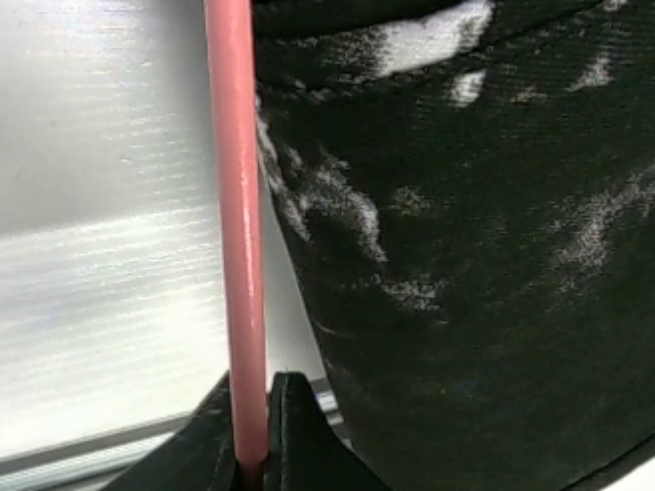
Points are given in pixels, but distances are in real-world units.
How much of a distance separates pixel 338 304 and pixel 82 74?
72 millimetres

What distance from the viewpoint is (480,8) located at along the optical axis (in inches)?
5.42

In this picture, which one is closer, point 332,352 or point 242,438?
point 242,438

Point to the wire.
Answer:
(228, 110)

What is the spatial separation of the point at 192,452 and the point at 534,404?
13.2 centimetres

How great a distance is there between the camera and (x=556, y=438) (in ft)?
0.73

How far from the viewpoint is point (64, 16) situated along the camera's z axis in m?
0.15

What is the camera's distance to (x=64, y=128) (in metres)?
0.16

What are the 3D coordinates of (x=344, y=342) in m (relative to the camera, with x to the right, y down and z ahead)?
(0.004, 0.023, 0.183)

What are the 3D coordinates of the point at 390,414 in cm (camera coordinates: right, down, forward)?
(1.6, 4.3, 19.7)

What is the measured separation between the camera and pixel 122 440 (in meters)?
0.21

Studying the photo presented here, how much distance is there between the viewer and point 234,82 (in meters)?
0.10

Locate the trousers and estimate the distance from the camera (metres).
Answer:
(568, 170), 0.164 metres

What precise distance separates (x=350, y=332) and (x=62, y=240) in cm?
6.8

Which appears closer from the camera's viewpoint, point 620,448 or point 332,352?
point 332,352

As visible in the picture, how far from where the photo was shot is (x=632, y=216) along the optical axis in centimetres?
18.1

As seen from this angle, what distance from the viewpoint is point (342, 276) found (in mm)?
168

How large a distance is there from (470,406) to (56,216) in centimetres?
11.1

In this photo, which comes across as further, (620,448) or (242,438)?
(620,448)
